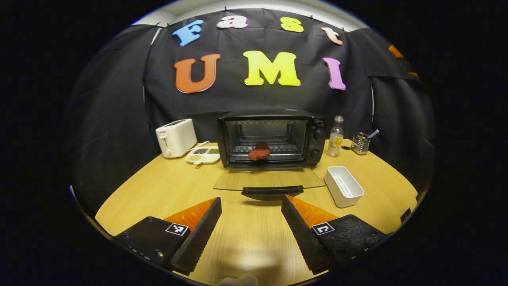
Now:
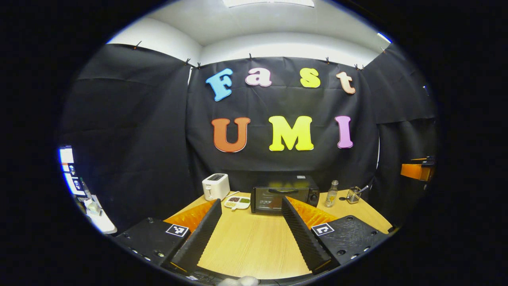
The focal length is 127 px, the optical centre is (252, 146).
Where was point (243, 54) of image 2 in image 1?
[218, 9]
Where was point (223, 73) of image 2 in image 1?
[192, 24]
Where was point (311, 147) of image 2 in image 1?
[297, 82]
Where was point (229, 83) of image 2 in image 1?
[198, 30]
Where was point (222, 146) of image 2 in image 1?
[185, 87]
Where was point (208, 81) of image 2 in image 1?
[175, 33]
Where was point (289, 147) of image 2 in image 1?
[270, 81]
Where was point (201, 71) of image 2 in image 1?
[170, 28]
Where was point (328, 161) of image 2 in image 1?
[319, 101]
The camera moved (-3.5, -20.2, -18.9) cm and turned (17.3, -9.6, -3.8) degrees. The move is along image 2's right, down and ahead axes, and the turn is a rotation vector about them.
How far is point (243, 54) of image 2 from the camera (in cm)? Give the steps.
In image 1: (218, 9)
Lens distortion: too large to triangulate
Depth ~ 95.6 cm
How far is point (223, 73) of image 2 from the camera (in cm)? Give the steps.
In image 1: (192, 24)
Lens distortion: too large to triangulate
Depth ~ 96.8 cm
